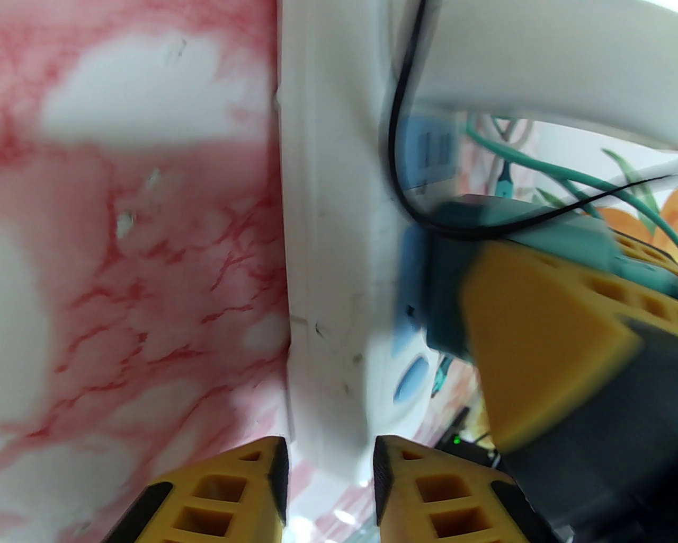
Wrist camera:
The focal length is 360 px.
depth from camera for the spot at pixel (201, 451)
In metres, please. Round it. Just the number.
0.08
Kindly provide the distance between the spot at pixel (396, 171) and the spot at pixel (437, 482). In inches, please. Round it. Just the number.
3
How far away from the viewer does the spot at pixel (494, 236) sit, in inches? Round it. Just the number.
3
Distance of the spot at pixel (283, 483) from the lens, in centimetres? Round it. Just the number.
8
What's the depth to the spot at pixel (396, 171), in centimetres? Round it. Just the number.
7
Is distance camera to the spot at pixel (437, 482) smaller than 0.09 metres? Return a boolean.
True
